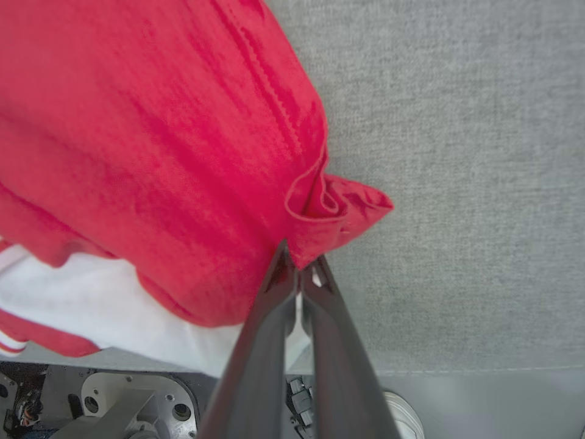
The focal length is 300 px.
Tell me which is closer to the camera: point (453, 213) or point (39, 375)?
point (453, 213)

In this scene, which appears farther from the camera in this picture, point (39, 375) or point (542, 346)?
point (39, 375)

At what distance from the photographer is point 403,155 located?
0.107 m

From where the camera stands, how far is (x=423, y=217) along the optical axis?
0.369 ft

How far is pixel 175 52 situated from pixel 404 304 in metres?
0.125

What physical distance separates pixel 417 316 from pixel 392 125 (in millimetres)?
77

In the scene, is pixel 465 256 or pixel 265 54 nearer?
pixel 265 54

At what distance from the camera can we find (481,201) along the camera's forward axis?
109 millimetres

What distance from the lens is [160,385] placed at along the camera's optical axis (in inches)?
16.23

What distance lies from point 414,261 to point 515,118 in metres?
0.061

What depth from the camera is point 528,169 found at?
10.5cm

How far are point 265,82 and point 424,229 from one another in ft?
0.255

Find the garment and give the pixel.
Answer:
[142,122]

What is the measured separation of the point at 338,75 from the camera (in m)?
0.102

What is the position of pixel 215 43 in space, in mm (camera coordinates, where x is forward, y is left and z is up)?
(93, 24, 56)

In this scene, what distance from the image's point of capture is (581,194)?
0.106m

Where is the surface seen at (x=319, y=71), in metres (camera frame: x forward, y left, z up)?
(0.102, -0.009, 0.051)

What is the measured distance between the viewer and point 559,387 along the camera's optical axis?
43.0cm
